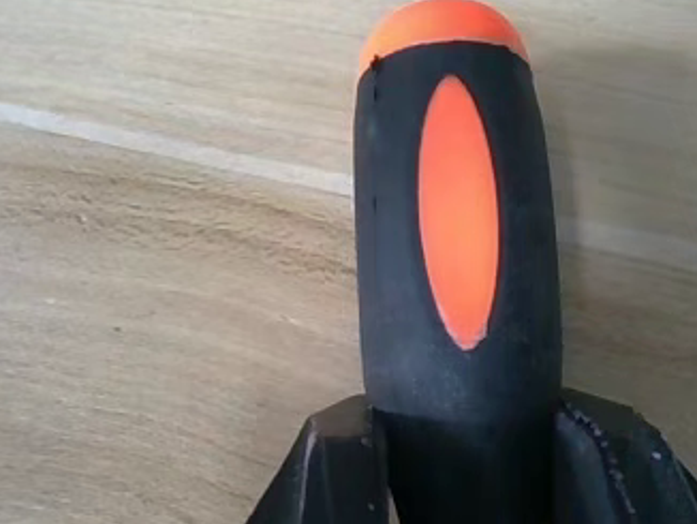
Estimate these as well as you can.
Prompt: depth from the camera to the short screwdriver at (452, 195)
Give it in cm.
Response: 9.3cm

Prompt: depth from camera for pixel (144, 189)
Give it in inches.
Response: 5.4in

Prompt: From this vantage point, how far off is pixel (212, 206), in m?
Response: 0.133m

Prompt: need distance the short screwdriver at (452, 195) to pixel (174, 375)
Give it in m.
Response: 0.052m

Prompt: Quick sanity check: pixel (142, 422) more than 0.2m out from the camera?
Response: No

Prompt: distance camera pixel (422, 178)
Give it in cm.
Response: 9.5cm

